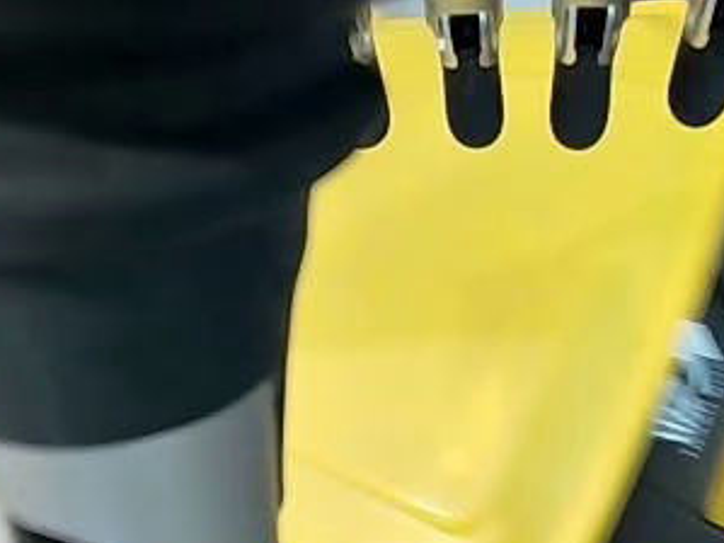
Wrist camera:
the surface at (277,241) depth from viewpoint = 6 centimeters
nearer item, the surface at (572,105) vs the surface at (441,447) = the surface at (572,105)
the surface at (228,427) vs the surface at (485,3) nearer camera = the surface at (228,427)
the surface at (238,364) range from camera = 6 centimeters
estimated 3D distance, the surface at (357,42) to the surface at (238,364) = 3 centimeters
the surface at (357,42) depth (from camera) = 7 centimeters
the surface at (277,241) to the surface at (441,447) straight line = 29 centimeters
